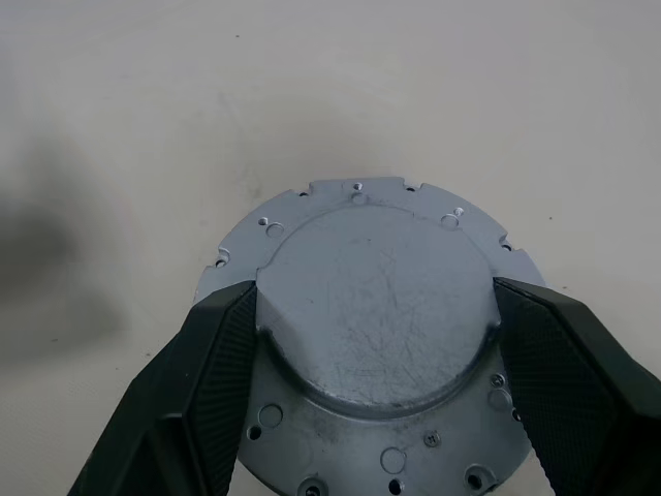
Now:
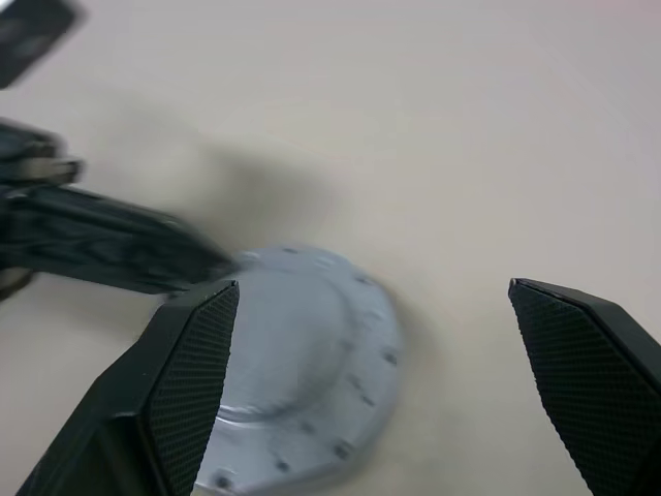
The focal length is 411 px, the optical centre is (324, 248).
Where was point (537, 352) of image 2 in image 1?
on the gripper
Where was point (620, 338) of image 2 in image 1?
on the gripper
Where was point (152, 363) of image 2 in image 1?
on the gripper
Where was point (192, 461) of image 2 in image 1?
on the gripper
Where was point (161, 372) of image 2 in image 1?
on the gripper
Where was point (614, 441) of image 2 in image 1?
on the gripper
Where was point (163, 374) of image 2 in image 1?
on the gripper
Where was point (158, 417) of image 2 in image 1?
on the gripper
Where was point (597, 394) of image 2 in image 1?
on the gripper
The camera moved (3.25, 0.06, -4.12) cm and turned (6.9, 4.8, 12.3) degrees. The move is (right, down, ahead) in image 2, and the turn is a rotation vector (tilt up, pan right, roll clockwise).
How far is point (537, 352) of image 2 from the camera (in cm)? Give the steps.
In image 1: it moves with the camera, so can't triangulate
Depth ~ 8.8 cm
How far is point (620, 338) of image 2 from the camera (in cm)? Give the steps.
In image 1: it moves with the camera, so can't triangulate
Depth ~ 6.7 cm
